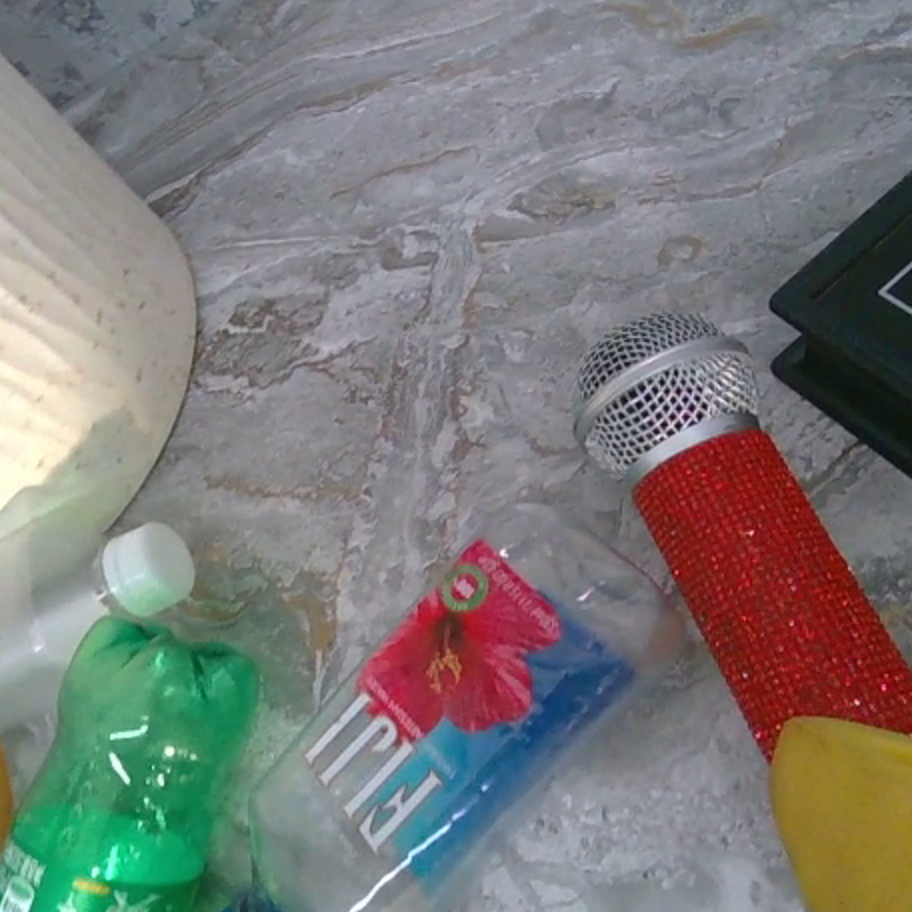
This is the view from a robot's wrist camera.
If a sheet slid horizontally across the camera's lens and covered the red microphone before the green bottle @ 121,785, which side did it come in from, left or right?
right
From the camera's view, which side of the gripper is the red microphone not on, left or right?
left
If crop_x is updated from the flattened blue-labelled bottle @ 441,727's center x to the green bottle @ 121,785's center x, does the crop move toward the right or left?
left
In pixel coordinates with the origin at the top-left and y increasing downward, which has the smaller y value: the red microphone or the flattened blue-labelled bottle @ 441,727?
the red microphone
